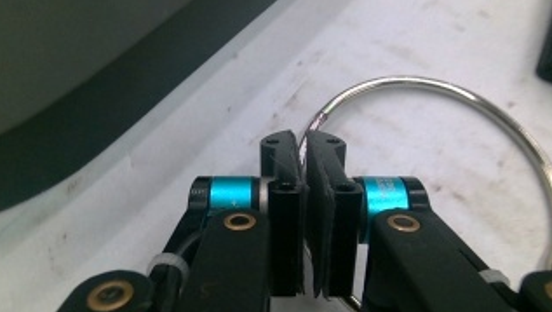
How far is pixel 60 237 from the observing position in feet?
0.34

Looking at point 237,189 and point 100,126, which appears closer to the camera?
point 237,189

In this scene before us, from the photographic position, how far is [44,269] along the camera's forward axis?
0.326 ft

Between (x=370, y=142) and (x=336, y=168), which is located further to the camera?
(x=370, y=142)

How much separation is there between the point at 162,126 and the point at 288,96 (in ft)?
0.14

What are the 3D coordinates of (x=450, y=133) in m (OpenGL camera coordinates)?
(0.059, 0.008, -0.130)

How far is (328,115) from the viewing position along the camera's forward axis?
5.07 inches

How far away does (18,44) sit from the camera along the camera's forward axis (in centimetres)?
13.2

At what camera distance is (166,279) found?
0.07m

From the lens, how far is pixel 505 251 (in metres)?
0.11

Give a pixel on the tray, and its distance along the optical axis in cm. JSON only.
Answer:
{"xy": [114, 115], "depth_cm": 11.0}

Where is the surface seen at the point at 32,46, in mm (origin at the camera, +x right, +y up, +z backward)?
(-87, 39, -132)

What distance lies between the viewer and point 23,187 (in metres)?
0.10

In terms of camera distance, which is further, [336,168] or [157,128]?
[157,128]

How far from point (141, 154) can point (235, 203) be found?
0.05 metres

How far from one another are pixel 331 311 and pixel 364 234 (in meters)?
0.02

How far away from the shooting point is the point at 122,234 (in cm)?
10.5

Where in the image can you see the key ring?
(498,112)
